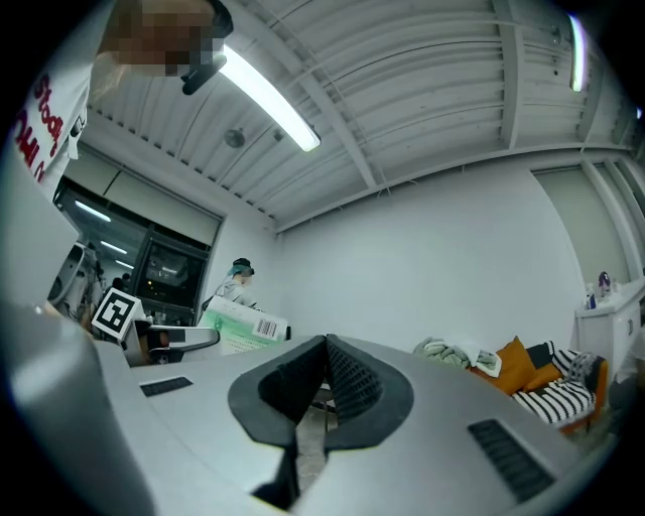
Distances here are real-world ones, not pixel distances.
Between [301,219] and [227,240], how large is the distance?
1.237 meters

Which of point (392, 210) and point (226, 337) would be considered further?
point (392, 210)

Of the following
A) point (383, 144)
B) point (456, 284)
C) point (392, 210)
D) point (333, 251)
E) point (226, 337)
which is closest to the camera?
point (226, 337)

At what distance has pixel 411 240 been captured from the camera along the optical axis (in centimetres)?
156.6

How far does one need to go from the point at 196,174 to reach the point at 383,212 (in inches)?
107.14

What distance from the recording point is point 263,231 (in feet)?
8.658

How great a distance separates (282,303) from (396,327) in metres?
1.694

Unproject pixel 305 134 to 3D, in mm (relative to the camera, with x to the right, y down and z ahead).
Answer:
(-165, -1097, 1105)

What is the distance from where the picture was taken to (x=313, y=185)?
210.1cm

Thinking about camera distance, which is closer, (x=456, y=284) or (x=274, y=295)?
(x=456, y=284)

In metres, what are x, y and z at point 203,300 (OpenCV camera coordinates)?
(-1.606, 0.537, 1.668)

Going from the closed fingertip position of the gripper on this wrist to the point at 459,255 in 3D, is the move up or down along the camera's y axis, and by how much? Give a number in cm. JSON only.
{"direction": "up", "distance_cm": 10.0}

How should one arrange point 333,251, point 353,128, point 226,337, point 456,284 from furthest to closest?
point 333,251 > point 353,128 > point 456,284 > point 226,337

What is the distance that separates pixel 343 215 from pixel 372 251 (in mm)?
789

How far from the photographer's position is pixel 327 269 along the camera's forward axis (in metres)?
2.085

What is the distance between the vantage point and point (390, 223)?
177.4cm

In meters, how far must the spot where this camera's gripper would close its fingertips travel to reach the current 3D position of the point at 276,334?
0.192

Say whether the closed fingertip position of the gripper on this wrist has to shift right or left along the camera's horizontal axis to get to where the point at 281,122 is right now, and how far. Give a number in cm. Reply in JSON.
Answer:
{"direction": "left", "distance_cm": 35.1}

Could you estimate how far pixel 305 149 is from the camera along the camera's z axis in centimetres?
124.2

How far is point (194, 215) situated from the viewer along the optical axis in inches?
73.12

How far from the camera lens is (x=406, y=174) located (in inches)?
63.41

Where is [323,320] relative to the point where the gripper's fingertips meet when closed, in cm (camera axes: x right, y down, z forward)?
(-1.5, 71.6, 174.5)

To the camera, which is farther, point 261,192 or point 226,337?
point 261,192

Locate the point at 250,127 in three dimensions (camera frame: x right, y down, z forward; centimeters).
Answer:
(-81.0, -144.9, 125.3)

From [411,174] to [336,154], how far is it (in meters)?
0.962

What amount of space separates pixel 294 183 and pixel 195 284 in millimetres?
2102

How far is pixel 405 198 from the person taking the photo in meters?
1.753
